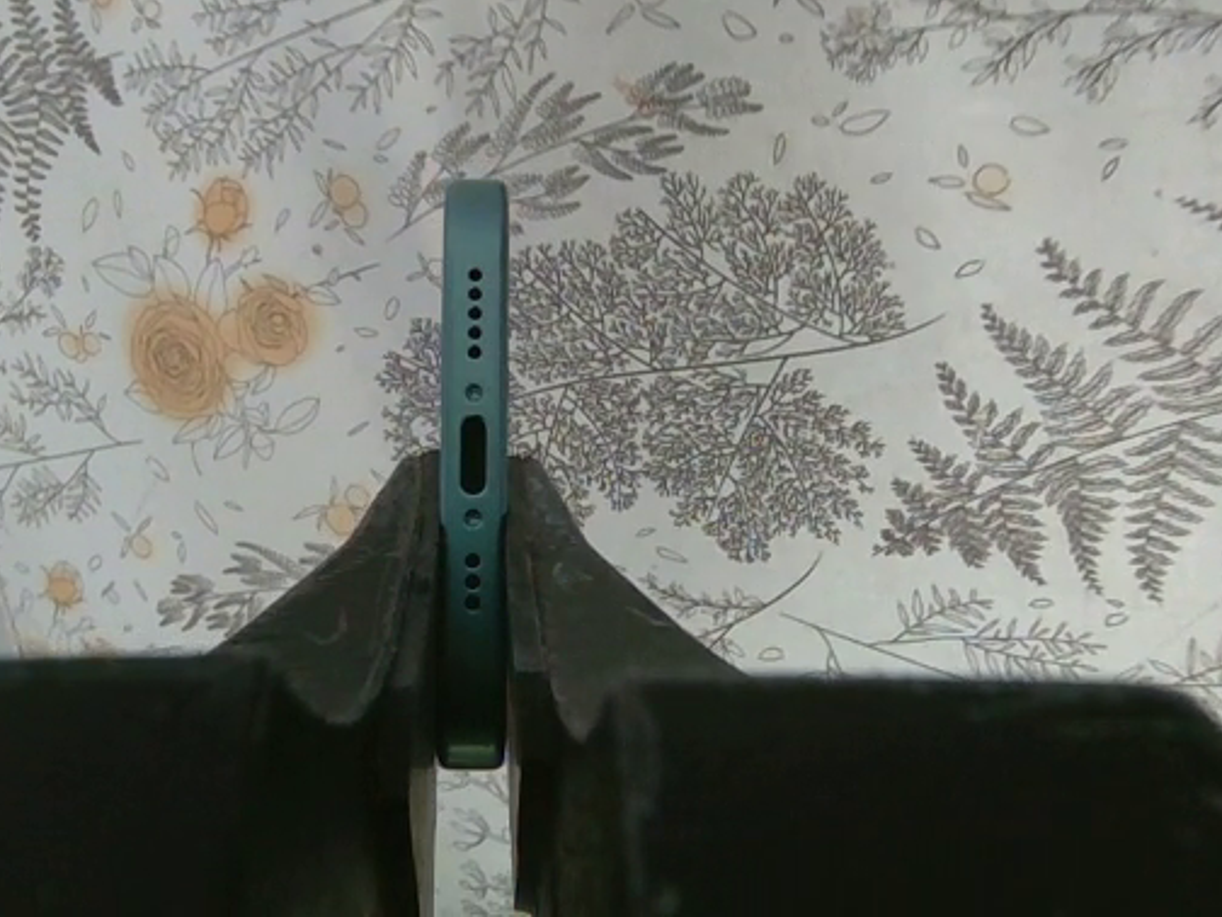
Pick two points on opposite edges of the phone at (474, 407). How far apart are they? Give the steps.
Physical size ≈ 6.7 cm
Edge pixels: (471, 767), (476, 180)
Size in pixels = √((476 - 471)² + (767 - 180)²) = 587 px
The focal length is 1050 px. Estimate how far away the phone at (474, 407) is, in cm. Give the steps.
Distance from the camera = focal length × physical size / size in pixels = 1050 × 6.7 / 587 = 12.0 cm
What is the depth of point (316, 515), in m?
0.343
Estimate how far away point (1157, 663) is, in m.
0.254
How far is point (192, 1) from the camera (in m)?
0.316
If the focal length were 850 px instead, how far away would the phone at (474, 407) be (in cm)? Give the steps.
Distance from the camera = focal length × physical size / size in pixels = 850 × 6.7 / 587 = 9.7 cm
